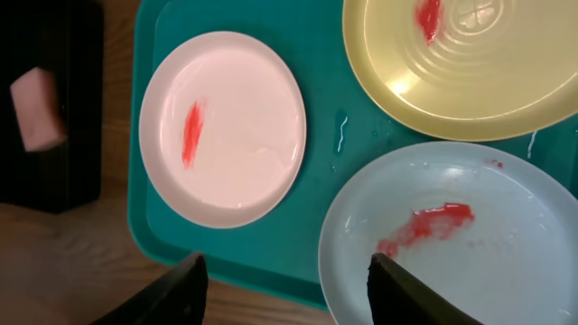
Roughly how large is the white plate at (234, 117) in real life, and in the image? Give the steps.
Real size ≈ 18.9 cm
Edge pixels: (223, 32), (223, 227)
Size in the image = 227 − 32 = 195 px
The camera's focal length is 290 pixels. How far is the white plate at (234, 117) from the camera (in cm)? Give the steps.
Distance = focal length × real size / size in the image = 290 × 18.9 / 195 = 28.1 cm
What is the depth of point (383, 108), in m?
0.226
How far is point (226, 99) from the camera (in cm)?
29.6
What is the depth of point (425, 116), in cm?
22.6
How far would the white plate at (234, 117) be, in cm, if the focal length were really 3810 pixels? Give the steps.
Distance = focal length × real size / size in the image = 3810 × 18.9 / 195 = 369.3 cm
